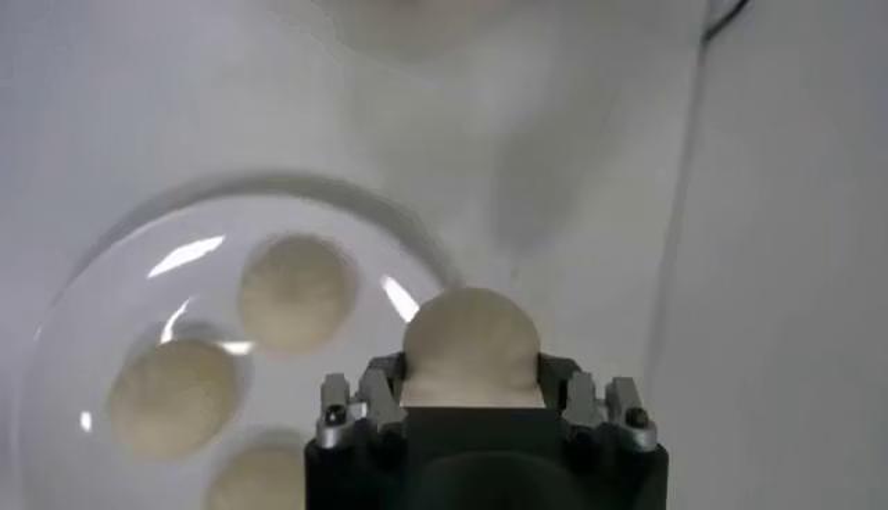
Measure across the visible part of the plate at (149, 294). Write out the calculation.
Physical size: about 21.6 cm
Edges: (95, 255), (277, 437)
Size in the image = sqrt((277 - 95)^2 + (437 - 255)^2) = 257 px
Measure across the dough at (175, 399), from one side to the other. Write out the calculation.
Physical size: about 8.9 cm
Edges: (136, 360), (212, 436)
Size in the image = sqrt((212 - 136)^2 + (436 - 360)^2) = 107 px
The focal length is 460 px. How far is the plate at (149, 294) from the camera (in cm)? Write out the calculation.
Distance = focal length * physical size / size in the image = 460 * 21.6 / 257 = 38.7 cm
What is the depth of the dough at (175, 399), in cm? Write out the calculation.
Distance = focal length * physical size / size in the image = 460 * 8.9 / 107 = 38.3 cm
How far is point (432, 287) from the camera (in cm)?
44.3
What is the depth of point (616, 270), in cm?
48.4
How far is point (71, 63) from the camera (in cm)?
36.9
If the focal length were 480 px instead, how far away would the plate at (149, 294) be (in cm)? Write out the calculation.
Distance = focal length * physical size / size in the image = 480 * 21.6 / 257 = 40.3 cm
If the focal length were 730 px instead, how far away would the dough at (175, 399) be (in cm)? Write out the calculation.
Distance = focal length * physical size / size in the image = 730 * 8.9 / 107 = 60.7 cm
